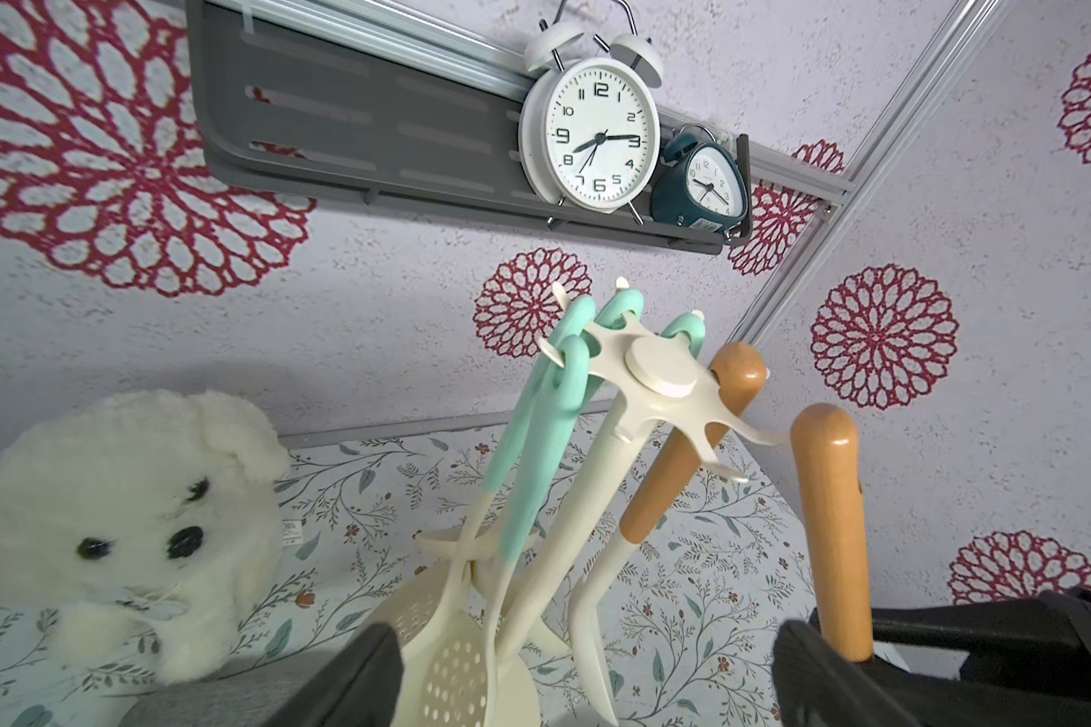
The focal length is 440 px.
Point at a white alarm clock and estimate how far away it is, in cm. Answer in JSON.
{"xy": [587, 117], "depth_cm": 34.0}
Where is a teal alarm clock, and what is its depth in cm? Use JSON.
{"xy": [698, 194], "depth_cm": 43.9}
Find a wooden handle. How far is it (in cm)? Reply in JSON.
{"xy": [825, 434], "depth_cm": 13.2}
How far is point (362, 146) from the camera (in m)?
0.294
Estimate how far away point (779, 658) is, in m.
0.093
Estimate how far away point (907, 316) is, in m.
0.656
